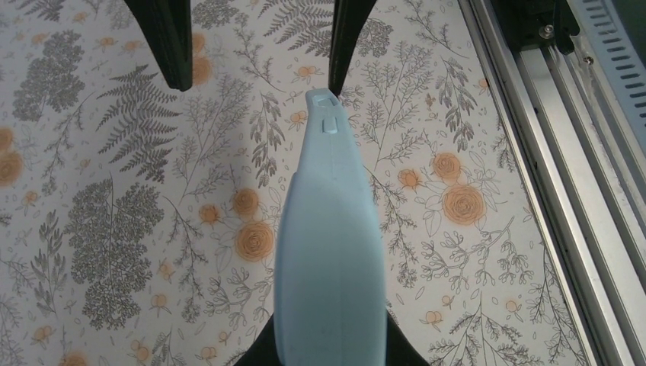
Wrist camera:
What's farther from the viewpoint: the light blue phone case at column 328, row 252 or pixel column 155, row 203? pixel column 155, row 203
dist pixel column 65, row 229 to pixel column 628, row 81? 598 mm
Pixel column 240, row 181: more than 800 mm from the lens or not? Write 1 for yes and 0 for no. 0
Pixel column 628, row 81 — depth? 330 mm
Checking: how far is pixel column 180, row 152 from my camera right now? 357 mm
How far does the camera sit from pixel column 261, row 298? 306 mm
